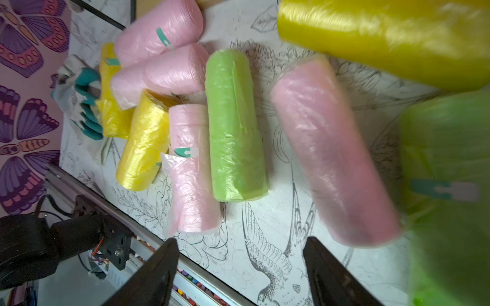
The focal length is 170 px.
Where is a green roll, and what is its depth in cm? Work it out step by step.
Location: (235, 138)
Edge pixels: (225, 49), (241, 200)
Span in the image = sqrt((241 - 225)^2 + (200 - 49)^2) = 152 px
True span: about 13.5 cm
Depth = focal length * true span / span in the image = 170 * 13.5 / 152 = 15.1 cm
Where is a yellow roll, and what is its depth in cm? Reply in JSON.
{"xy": [421, 39], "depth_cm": 10.4}
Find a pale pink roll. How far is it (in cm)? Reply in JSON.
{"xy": [358, 214], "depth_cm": 11.9}
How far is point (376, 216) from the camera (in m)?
0.116
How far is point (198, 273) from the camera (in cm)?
24.0
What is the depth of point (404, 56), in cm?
11.3
